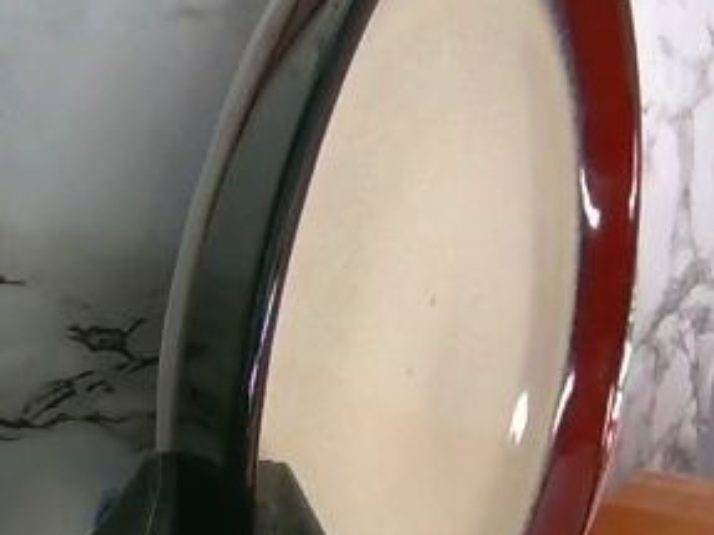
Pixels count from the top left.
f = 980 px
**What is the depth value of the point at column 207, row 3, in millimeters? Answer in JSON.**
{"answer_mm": 188}

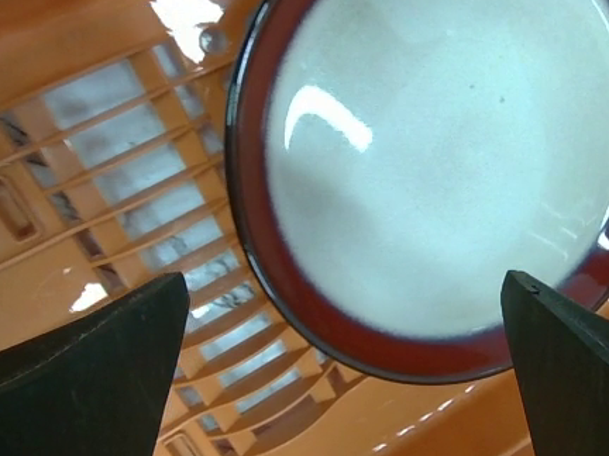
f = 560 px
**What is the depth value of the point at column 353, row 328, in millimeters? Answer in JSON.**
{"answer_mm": 228}

